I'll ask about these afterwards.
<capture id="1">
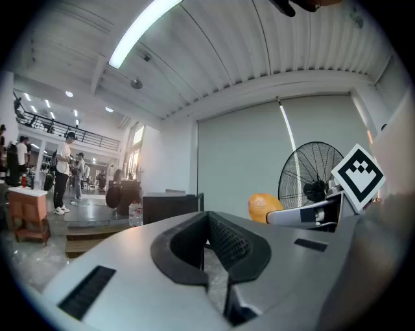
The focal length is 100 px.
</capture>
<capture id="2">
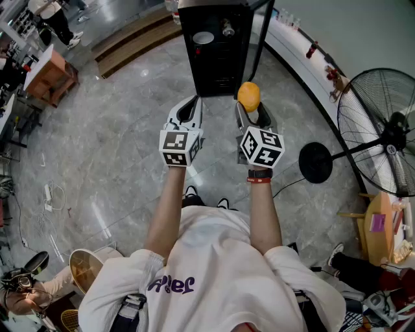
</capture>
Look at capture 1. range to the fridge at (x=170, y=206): 0.73 m
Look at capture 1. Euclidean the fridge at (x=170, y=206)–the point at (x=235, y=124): 1.92 m
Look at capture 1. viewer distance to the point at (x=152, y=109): 2.30 m
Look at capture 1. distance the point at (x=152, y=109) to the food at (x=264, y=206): 3.12 m
